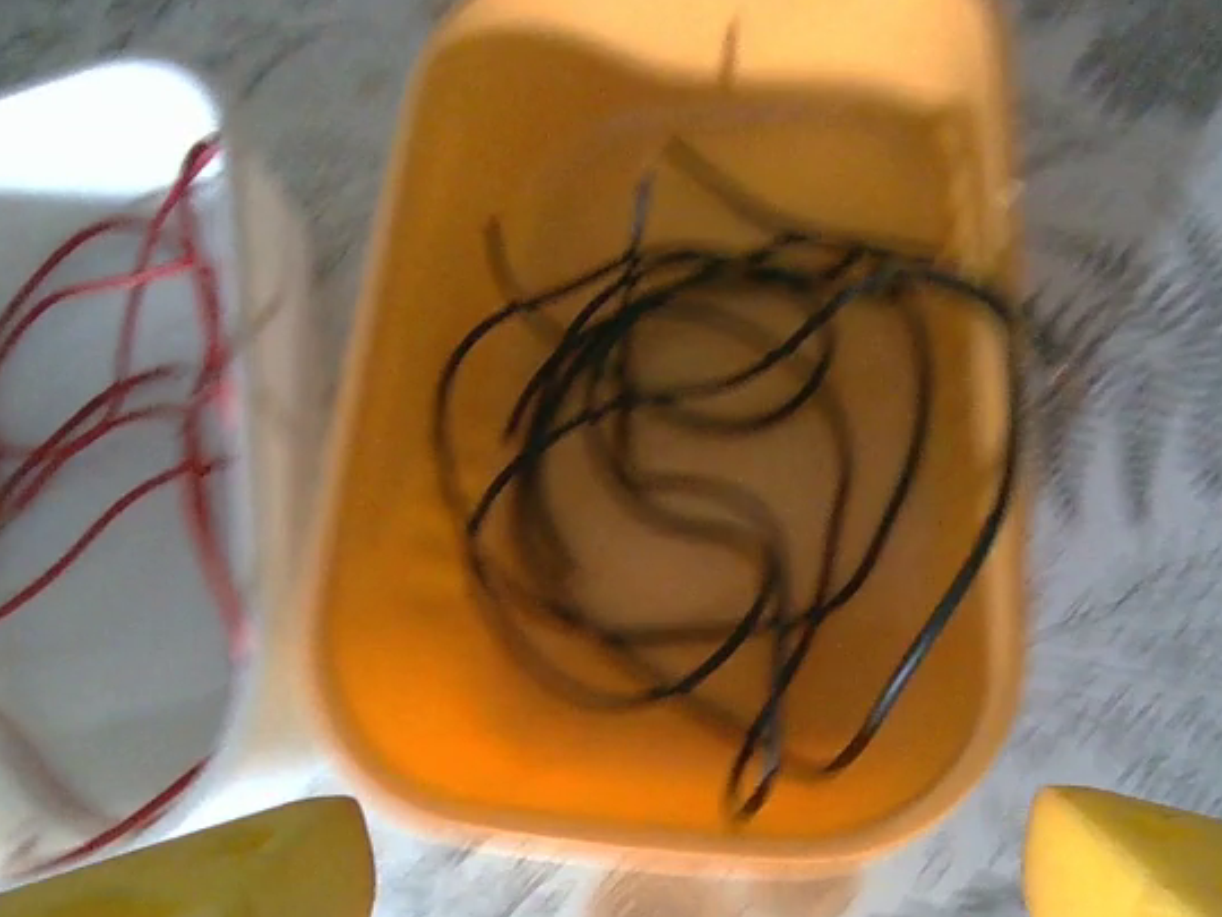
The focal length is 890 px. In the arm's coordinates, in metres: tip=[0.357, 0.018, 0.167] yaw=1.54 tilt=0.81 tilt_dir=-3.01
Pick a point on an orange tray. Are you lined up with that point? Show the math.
Orange tray: at (412, 709)
Where the gripper would land, going straight down: (770, 834)
Gap right in the picture ≈ -0.090 m
Gap up in the picture ≈ 0.031 m
Picture right, in the arm's axes = (cos(yaw), sin(yaw)) = (cos(1.54), sin(1.54)) = (0.031, 1.000)
Picture up, in the arm's axes = (-sin(yaw), cos(yaw)) = (-1.000, 0.031)
Move = gap right × picture right + gap up × picture up = -0.090 × (0.031, 1.000) + 0.031 × (-1.000, 0.031) = (-0.034, -0.089) m
Goal = tip + move = (0.357, 0.018) + (-0.034, -0.089) = (0.323, -0.071) m
Distance to move = √((-0.034)² + (-0.089)²) = 0.095 m
Lined up (within 0.02 m)? 0.095 ≥ 0.02, so no
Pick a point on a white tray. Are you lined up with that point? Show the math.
White tray: at (48, 641)
Where the gripper would land, going straight down: (770, 834)
Gap right in the picture ≈ -0.240 m
Gap up in the picture ≈ 0.063 m
Picture right, in the arm's axes = (cos(yaw), sin(yaw)) = (cos(1.54), sin(1.54)) = (0.031, 1.000)
Picture up, in the arm's axes = (-sin(yaw), cos(yaw)) = (-1.000, 0.031)
Move = gap right × picture right + gap up × picture up = -0.240 × (0.031, 1.000) + 0.063 × (-1.000, 0.031) = (-0.070, -0.238) m
Goal = tip + move = (0.357, 0.018) + (-0.070, -0.238) = (0.287, -0.220) m
Distance to move = √((-0.070)² + (-0.238)²) = 0.248 m
Lined up (within 0.02 m)? 0.248 ≥ 0.02, so no
